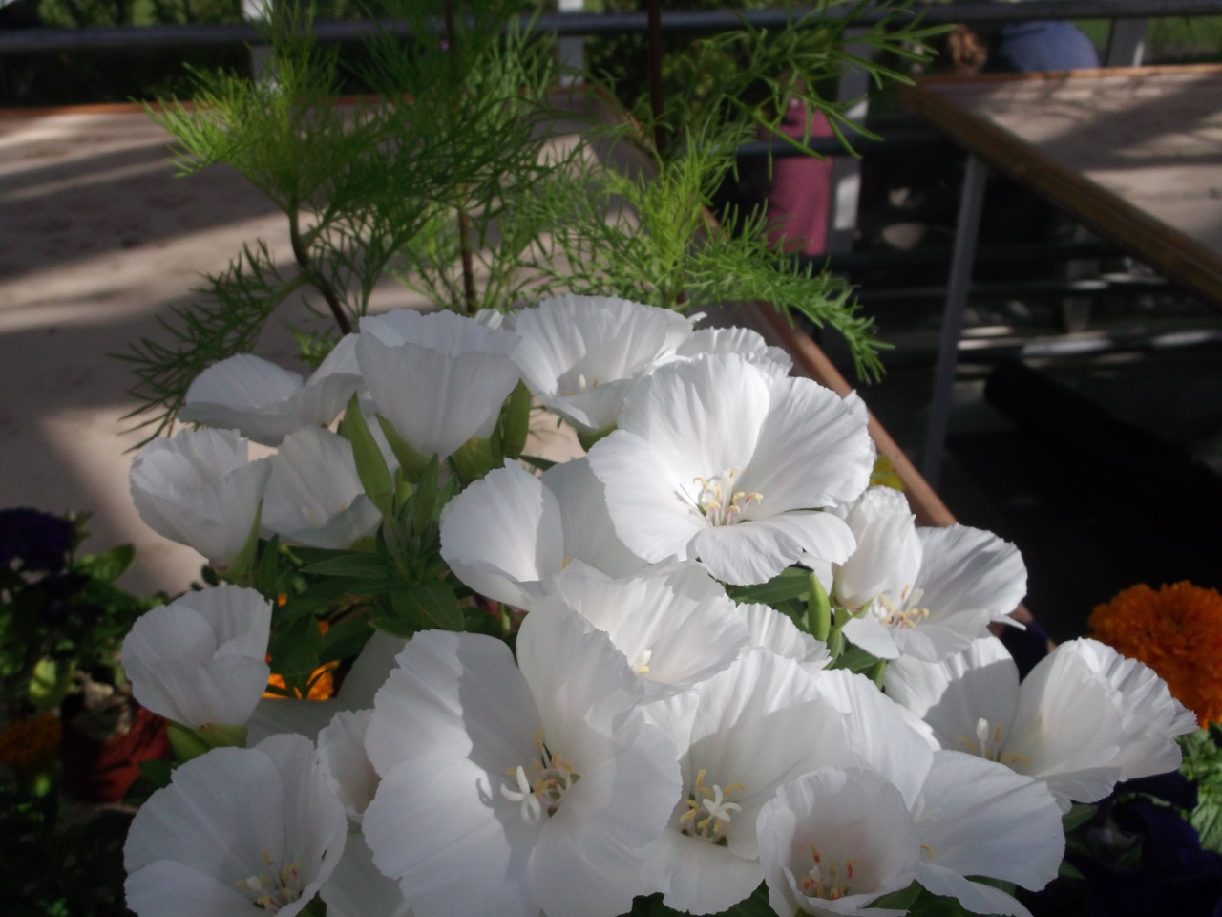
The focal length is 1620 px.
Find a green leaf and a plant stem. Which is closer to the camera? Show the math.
Green leaf: pixel (368, 458), depth ≈ 33.6 cm
Plant stem: pixel (315, 275), depth ≈ 47.8 cm
Comparison: 33.6 < 47.8
Answer: green leaf
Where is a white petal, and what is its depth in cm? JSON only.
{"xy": [658, 620], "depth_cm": 30.8}
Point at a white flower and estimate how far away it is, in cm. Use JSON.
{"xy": [1048, 713], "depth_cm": 33.5}
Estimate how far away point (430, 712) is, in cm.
29.8
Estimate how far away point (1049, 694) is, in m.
0.334
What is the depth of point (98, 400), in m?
0.591
